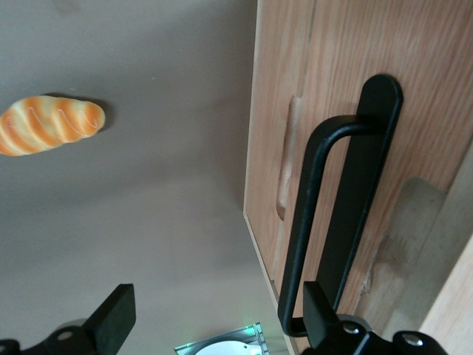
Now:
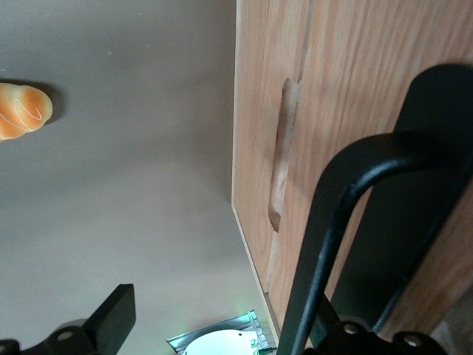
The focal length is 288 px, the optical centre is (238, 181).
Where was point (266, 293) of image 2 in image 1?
[272, 280]
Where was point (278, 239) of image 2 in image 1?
[283, 227]
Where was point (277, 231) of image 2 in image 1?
[283, 220]
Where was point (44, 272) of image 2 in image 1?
[74, 267]
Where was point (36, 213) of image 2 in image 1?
[76, 209]
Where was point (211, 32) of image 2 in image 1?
[234, 64]
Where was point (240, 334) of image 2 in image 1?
[245, 347]
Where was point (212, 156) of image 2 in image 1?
[229, 167]
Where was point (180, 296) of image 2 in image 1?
[191, 302]
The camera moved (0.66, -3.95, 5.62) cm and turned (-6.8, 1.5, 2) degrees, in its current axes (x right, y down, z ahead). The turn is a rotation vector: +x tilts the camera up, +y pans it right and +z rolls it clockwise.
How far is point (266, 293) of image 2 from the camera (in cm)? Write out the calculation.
Match in image 1: (272, 280)
Lens distortion: small
With the camera's turn undone = (272, 280) rotated by (6.8, -1.5, -2) degrees = (266, 242)
Parallax in y = 242 - 293 = -51 px
Pixels from centre = 242 - 181 = 61 px
Depth = (focal length * move down - pixels from centre * move ahead) / parallax = (288 * (-3.95) - 61 * 5.62) / (-51) = (-1137.6 - 342.82) / (-51) = -1480.42 / (-51) = 29.0 cm
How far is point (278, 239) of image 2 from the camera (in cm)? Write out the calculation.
Match in image 1: (283, 227)
Lens distortion: small
With the camera's turn undone = (283, 227) rotated by (6.8, -1.5, -2) degrees = (276, 191)
Parallax in y = 191 - 239 = -48 px
Pixels from centre = 191 - 181 = 10 px
Depth = (focal length * move down - pixels from centre * move ahead) / parallax = (288 * (-3.95) - 10 * 5.62) / (-48) = (-1137.6 - 56.2) / (-48) = -1193.8 / (-48) = 24.9 cm
